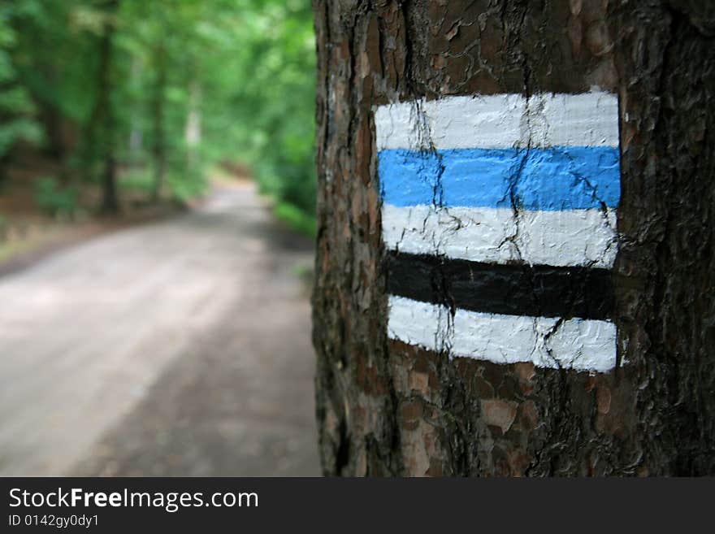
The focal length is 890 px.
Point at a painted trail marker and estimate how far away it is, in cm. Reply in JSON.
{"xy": [504, 225], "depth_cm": 49.0}
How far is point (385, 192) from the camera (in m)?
0.53
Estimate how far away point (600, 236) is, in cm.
47.7
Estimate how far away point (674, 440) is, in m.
0.49
